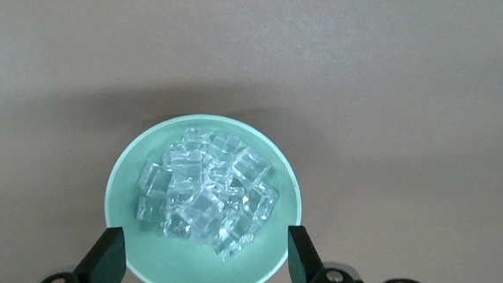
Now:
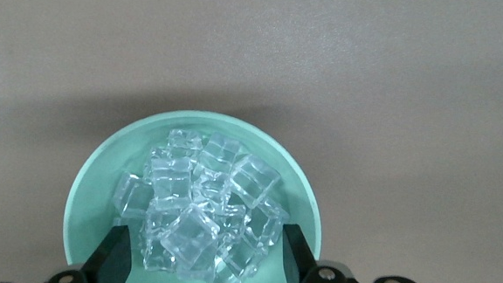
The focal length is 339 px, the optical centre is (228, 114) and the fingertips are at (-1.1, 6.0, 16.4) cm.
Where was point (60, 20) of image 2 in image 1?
[93, 36]
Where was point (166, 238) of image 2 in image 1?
[182, 211]
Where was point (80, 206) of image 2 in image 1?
[116, 187]
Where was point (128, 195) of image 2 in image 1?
[152, 179]
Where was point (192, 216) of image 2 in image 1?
[203, 195]
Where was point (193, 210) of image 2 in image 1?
[203, 191]
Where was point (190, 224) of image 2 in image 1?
[201, 201]
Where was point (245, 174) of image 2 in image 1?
[244, 163]
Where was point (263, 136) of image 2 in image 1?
[258, 134]
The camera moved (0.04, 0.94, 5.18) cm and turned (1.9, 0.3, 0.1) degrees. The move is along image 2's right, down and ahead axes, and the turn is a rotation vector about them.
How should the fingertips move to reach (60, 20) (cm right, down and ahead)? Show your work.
In image 1: (93, 36)
Lens distortion: small
With the camera's turn undone = (93, 36) rotated by (-1.9, -0.3, -0.1) degrees = (92, 48)
Disparity in x = 92 − 60 = 32 px
Pixels from centre = 92 − 228 = -136 px
Depth = (focal length × move right − pixels from centre × move ahead) ÷ disparity = (339 × 0.04 − (-136) × 5.18) ÷ 32 = (13.56 − (-704.48)) ÷ 32 = 718.04 ÷ 32 = 22.4 cm
Right of the camera = (x − centre x) × depth ÷ focal length = (60 − 228) × 22.4 ÷ 339 = -11.1 cm
Down from the camera = (y − centre y) × depth ÷ focal length = (20 − 114) × 22.4 ÷ 339 = -6.2 cm
Offset = (right, down, depth) − fingertips = (-11.1, -6.2, 22.4) − (-1.1, 6.0, 16.4) = (-10.0, -12.2, 6.0) cm
Between the fingers? no
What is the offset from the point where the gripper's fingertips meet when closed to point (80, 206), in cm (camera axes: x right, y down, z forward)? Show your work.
In image 1: (116, 187)
Lens distortion: small
With the camera's turn undone = (116, 187) rotated by (-1.9, -0.3, -0.1) degrees = (113, 199)
Disparity in x = 113 − 80 = 33 px
Pixels from centre = 113 − 228 = -115 px
Depth = (focal length × move right − pixels from centre × move ahead) ÷ disparity = (339 × 0.04 − (-115) × 5.18) ÷ 33 = (13.56 − (-595.7)) ÷ 33 = 609.26 ÷ 33 = 18.5 cm
Right of the camera = (x − centre x) × depth ÷ focal length = (80 − 228) × 18.5 ÷ 339 = -8.1 cm
Down from the camera = (y − centre y) × depth ÷ focal length = (206 − 114) × 18.5 ÷ 339 = 5.0 cm
Offset = (right, down, depth) − fingertips = (-8.1, 5.0, 18.5) − (-1.1, 6.0, 16.4) = (-7.0, -1.0, 2.1) cm
Between the fingers? no
